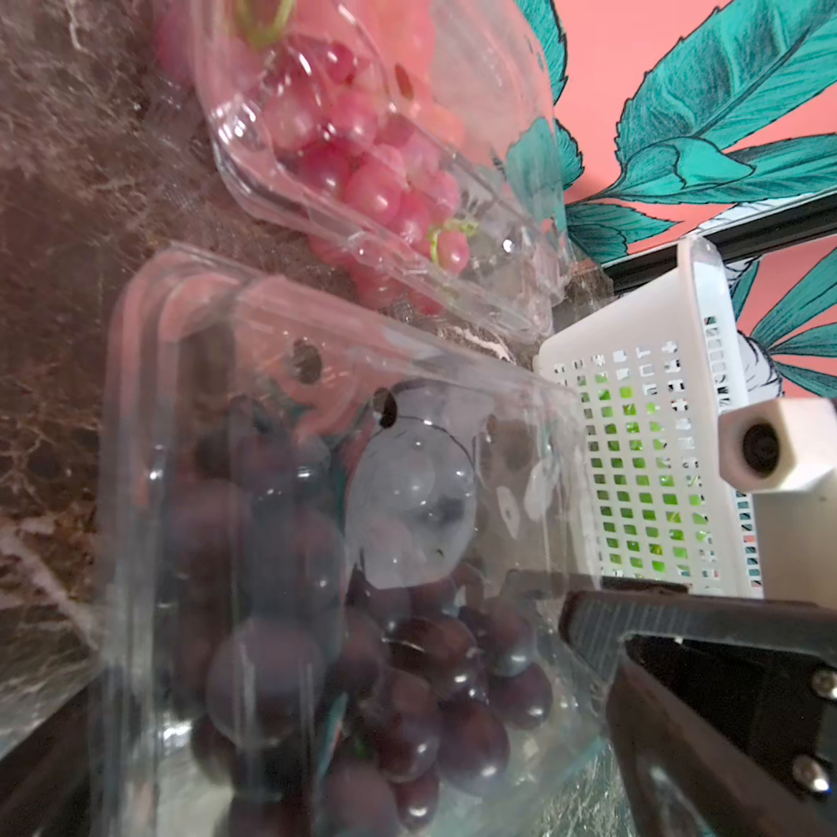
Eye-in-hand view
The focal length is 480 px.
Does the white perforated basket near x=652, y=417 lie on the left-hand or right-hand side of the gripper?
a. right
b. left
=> a
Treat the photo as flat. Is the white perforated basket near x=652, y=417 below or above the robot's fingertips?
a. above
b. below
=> a
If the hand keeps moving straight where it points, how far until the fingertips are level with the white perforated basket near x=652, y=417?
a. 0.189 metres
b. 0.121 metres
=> a
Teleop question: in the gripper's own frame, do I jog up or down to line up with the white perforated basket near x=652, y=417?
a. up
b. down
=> b
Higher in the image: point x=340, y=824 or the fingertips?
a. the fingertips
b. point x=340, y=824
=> a
